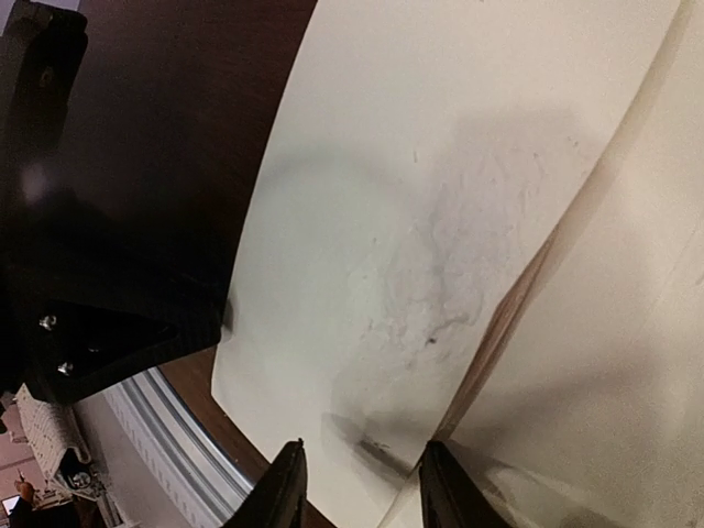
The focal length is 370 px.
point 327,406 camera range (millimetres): 110
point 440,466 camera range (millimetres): 77
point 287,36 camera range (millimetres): 104
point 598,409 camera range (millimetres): 66
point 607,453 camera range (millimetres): 65
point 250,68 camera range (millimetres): 115
